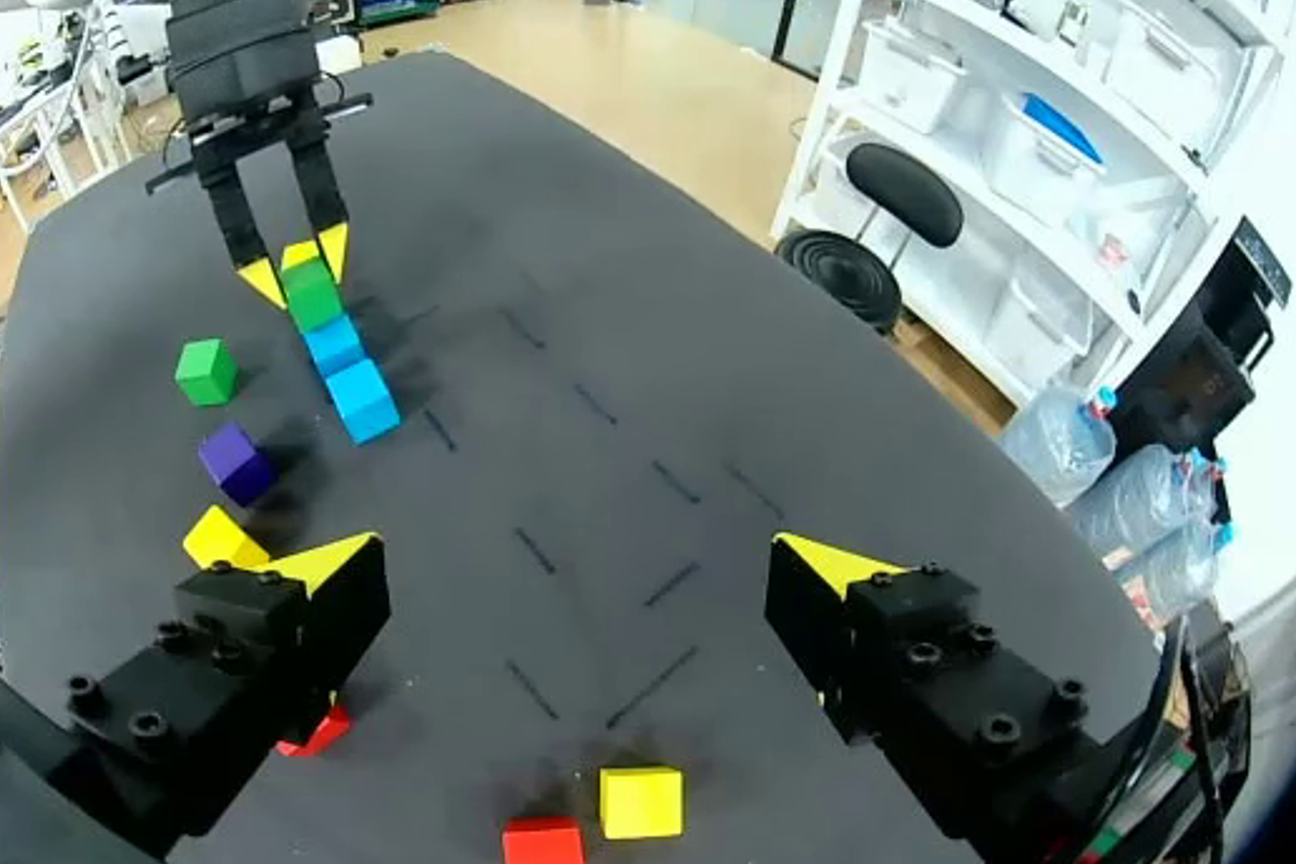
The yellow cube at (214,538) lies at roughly 202 millimeters from the camera.
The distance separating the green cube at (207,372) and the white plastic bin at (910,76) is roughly 1482 millimeters.
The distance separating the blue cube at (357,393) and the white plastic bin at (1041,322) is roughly 1511 millimeters.
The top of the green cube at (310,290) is 61 millimeters above the table.
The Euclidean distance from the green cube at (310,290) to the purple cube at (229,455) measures 105 millimeters.
